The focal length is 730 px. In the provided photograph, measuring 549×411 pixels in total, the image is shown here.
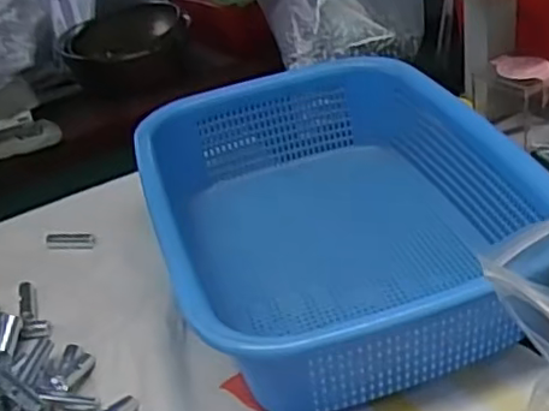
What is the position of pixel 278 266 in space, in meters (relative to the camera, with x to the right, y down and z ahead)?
(0.003, 0.038, 0.461)

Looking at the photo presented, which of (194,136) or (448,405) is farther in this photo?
(194,136)

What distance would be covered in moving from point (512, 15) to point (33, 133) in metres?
0.40

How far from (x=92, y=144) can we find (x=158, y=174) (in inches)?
10.88

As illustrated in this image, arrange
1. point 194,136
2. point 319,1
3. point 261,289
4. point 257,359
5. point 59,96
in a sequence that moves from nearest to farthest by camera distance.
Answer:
point 257,359 → point 261,289 → point 194,136 → point 319,1 → point 59,96

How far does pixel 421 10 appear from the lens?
59.1 centimetres

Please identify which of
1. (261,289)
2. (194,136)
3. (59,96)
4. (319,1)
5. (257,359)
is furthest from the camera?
(59,96)

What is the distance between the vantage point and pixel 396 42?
1.987ft

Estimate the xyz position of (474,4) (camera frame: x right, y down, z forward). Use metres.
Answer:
(0.154, -0.155, 0.554)

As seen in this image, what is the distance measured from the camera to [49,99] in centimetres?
68.7

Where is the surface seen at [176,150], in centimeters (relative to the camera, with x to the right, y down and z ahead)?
(-6.6, -3.7, 51.3)

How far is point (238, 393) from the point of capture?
390mm

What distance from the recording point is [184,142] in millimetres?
528

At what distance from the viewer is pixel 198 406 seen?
0.38m

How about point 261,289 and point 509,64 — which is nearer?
point 261,289

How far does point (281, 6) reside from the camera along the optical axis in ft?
2.15

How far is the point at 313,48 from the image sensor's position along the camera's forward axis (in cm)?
62.9

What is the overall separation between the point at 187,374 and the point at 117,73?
404mm

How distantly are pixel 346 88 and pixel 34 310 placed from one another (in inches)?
10.60

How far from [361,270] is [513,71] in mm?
207

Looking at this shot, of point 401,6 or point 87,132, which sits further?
point 87,132

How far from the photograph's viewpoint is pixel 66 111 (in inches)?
27.24

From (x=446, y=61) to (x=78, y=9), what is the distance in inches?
15.04
